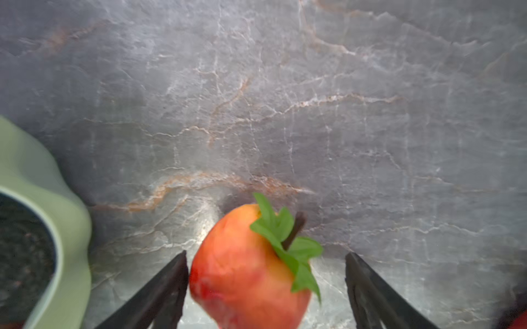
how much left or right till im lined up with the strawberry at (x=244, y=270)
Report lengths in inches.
left: 0.3 in
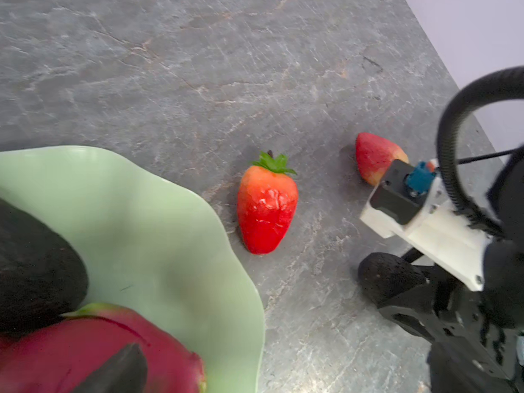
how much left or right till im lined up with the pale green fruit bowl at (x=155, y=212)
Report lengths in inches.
left: 3.3 in
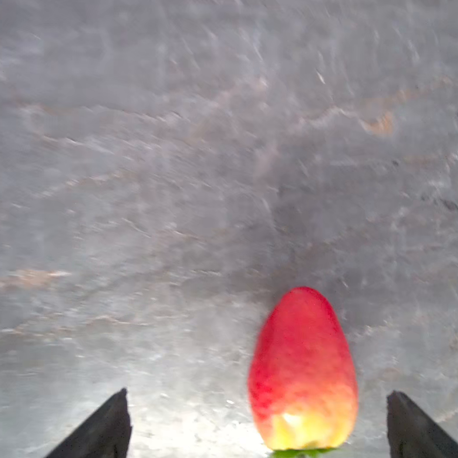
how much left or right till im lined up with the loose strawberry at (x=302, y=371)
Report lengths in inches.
right: 0.9 in
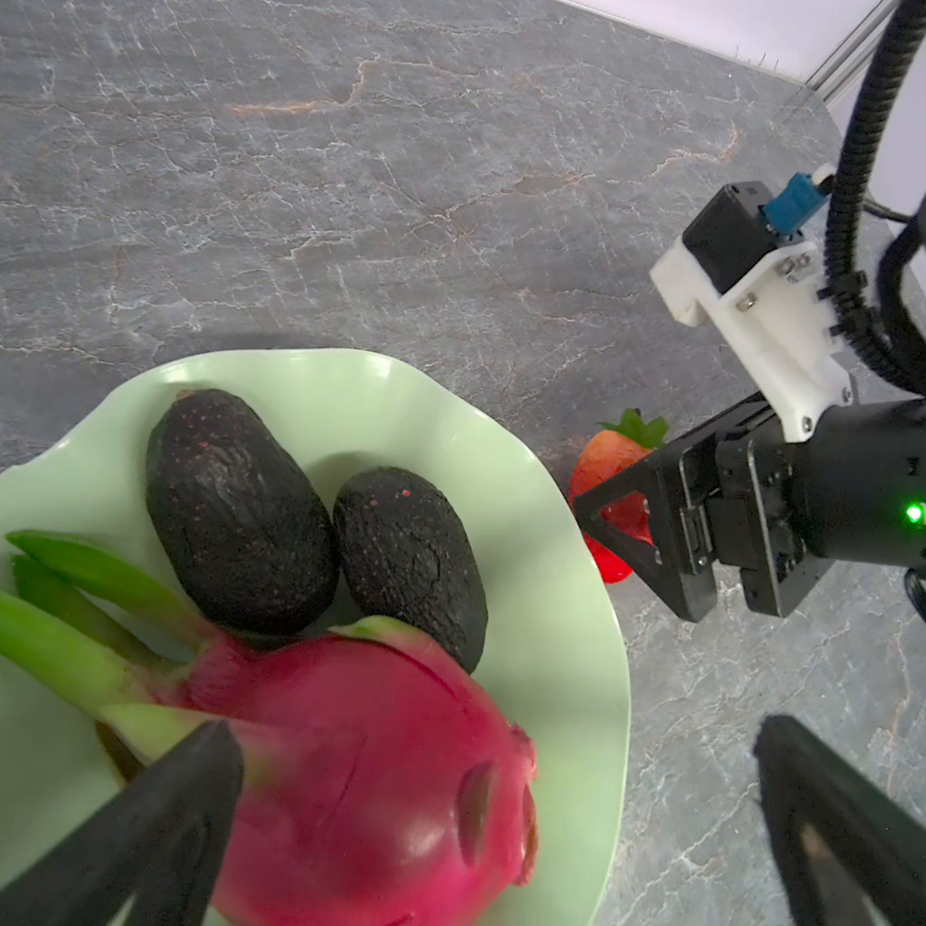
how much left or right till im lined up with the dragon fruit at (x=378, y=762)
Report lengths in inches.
left: 1.1 in
